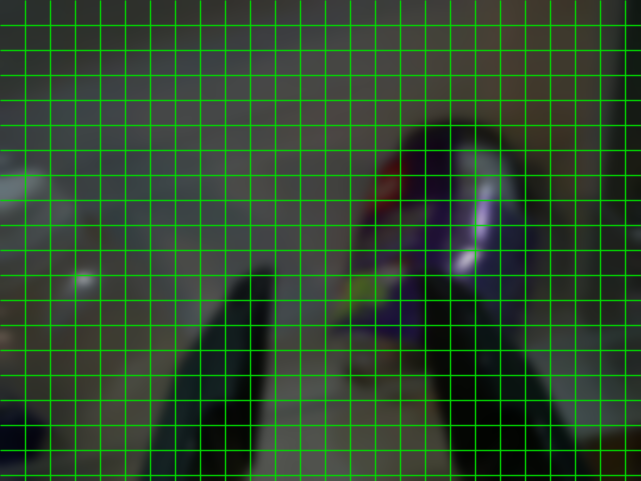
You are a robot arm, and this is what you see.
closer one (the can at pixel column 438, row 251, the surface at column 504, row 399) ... the surface at column 504, row 399
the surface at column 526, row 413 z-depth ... 0.061 m
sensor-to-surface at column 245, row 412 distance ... 0.073 m
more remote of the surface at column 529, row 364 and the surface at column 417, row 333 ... the surface at column 417, row 333
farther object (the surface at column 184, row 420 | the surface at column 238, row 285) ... the surface at column 238, row 285
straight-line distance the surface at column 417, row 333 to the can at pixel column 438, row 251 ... 0.031 m
